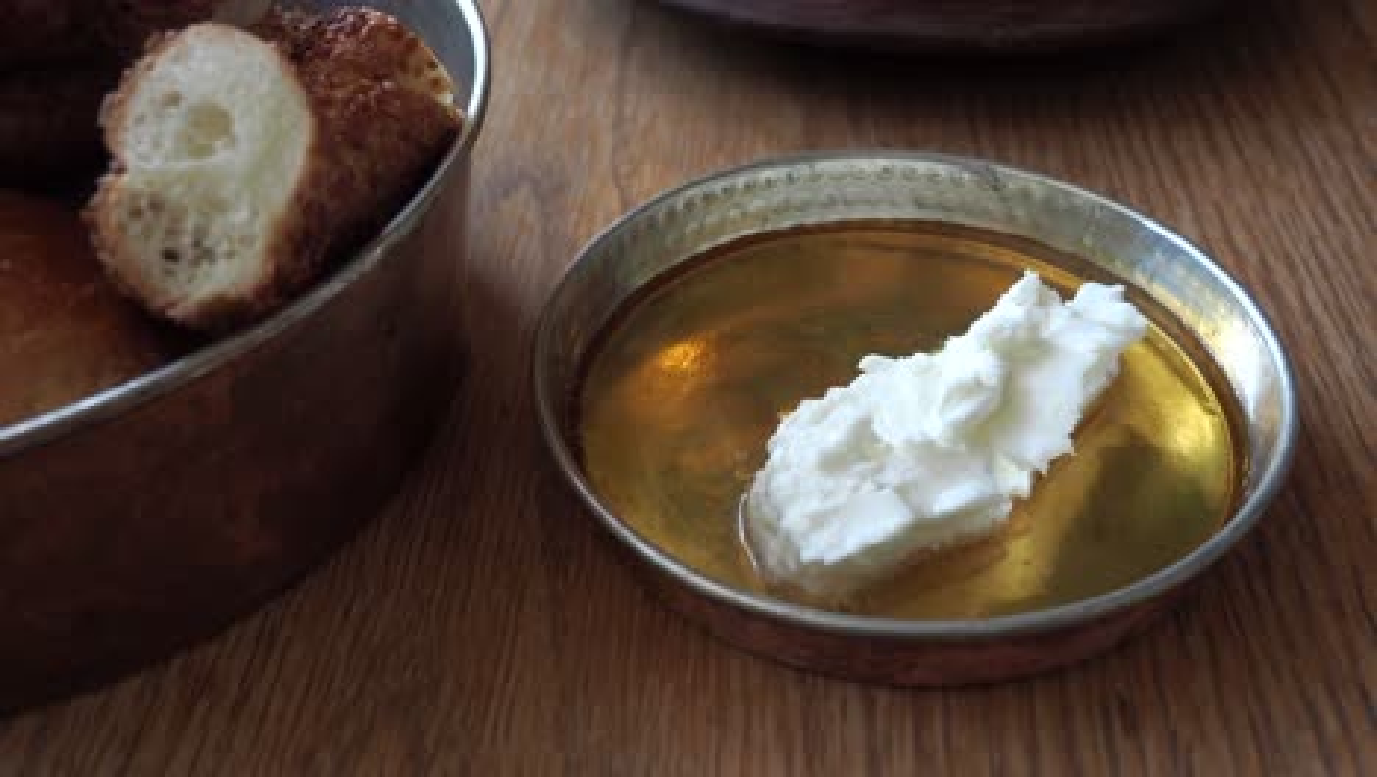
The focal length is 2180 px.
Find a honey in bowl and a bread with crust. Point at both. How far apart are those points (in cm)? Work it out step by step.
Honey in bowl: at (816, 336), depth ≈ 43.2 cm
Bread with crust: at (263, 157), depth ≈ 35.4 cm
Difference in the image plane ≈ 9.8 cm
Depth difference = 43.2 - 35.4 = 7.8 cm
Straight-line distance = sqrt(difference in the image plane^2 + depth difference^2) = sqrt(9.8^2 + 7.8^2) = 12.5 cm
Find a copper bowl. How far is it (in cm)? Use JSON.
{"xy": [963, 207], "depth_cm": 45.2}
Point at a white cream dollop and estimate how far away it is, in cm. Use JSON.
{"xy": [934, 440], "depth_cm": 38.1}
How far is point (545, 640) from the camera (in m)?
0.38
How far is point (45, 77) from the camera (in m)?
0.39
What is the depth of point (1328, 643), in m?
0.37
